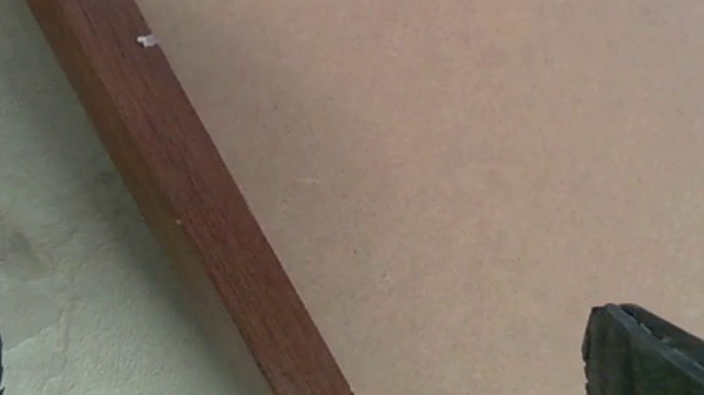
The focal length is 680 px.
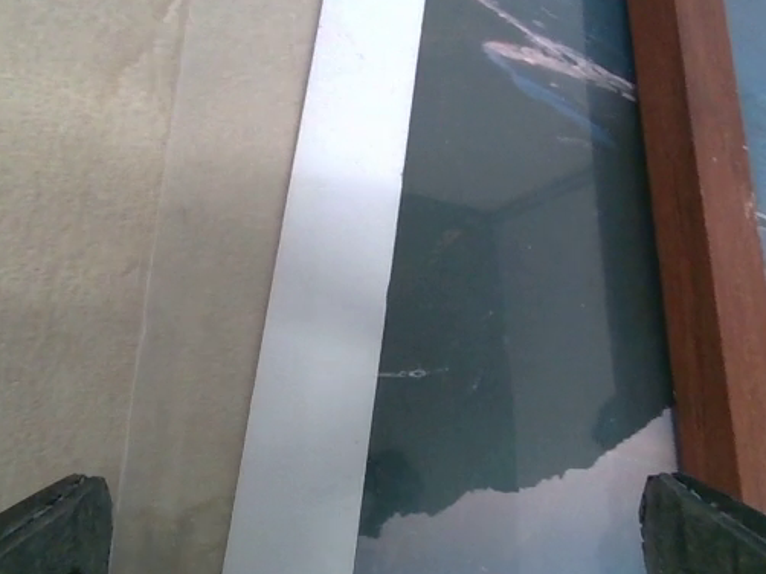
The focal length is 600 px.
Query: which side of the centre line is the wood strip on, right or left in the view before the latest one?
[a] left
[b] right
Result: [a] left
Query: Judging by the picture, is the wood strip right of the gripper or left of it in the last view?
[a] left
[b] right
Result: [b] right
